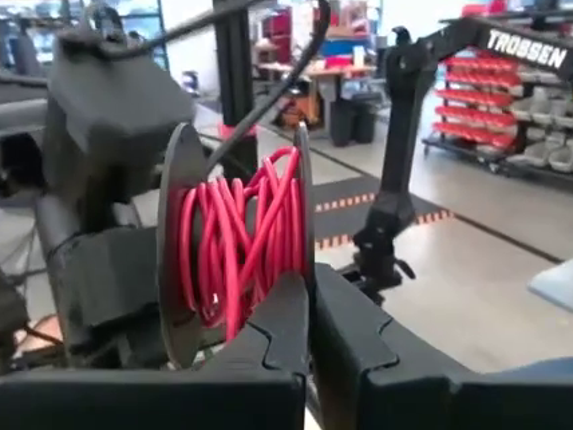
Quick one: depth of pixel [129, 119]? Answer in feet. Answer in a sentence. Pixel [129, 119] sits about 0.6 feet away.
So how far is pixel [481, 78] from pixel [58, 192]? Answer in feet. Tell me briefly. About 12.6 feet apart.
Pick the nearer of pixel [141, 190] and pixel [536, 271]. Tell me briefly. Looks like pixel [141, 190].
How much distance separates the camera from pixel [192, 59]? Answer in feet. Tell me briefly. 17.6 feet from the camera.
Is it pixel [481, 78] or pixel [27, 252] that's closer to the camera? Answer in a sentence. That would be pixel [27, 252].
How far away does pixel [58, 192] sit from the point where this was shot? Answer in feet. Tell me briefly. Somewhere near 0.7 feet.
dist pixel [27, 252] to pixel [192, 59]? Answer in feet. Tell me briefly. approx 11.7 feet
